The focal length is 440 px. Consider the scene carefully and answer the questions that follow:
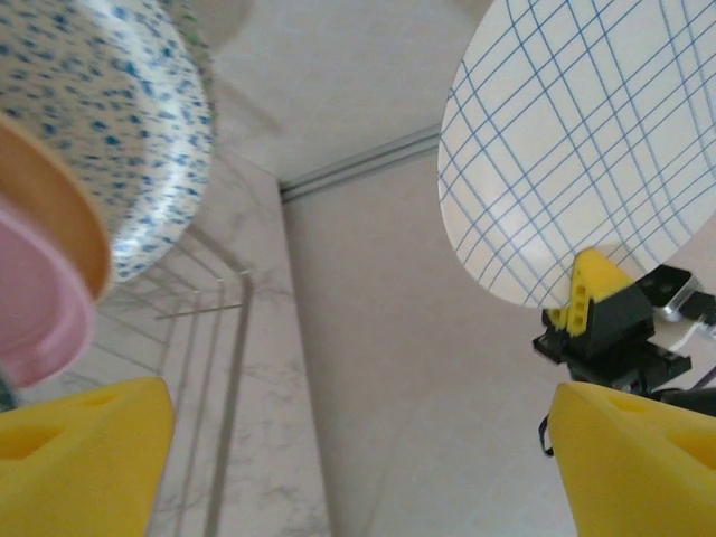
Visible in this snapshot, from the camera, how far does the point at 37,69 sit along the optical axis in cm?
22.9

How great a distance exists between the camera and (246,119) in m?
0.621

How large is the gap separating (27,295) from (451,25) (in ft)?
1.623

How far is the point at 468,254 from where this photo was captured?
28.5 cm

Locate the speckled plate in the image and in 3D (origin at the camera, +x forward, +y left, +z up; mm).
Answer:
[123, 122], at (261, 140, 87)

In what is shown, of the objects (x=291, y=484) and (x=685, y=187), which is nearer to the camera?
(x=685, y=187)

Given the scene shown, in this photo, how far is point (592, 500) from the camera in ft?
0.258

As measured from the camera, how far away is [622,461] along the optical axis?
70 mm

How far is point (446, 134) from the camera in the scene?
24.2cm

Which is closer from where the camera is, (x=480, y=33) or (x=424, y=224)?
(x=480, y=33)

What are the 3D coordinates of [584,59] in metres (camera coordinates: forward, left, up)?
(0.247, -0.130, 0.118)

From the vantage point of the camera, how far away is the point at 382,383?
0.741 metres

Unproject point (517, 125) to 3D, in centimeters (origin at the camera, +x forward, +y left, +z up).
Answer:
(25.5, -9.4, 8.2)

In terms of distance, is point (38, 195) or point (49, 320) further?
point (49, 320)

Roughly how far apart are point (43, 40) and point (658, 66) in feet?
1.141

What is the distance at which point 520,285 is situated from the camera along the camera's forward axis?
313 mm

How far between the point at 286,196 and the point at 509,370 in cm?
50.6

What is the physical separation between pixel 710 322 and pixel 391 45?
0.430 m
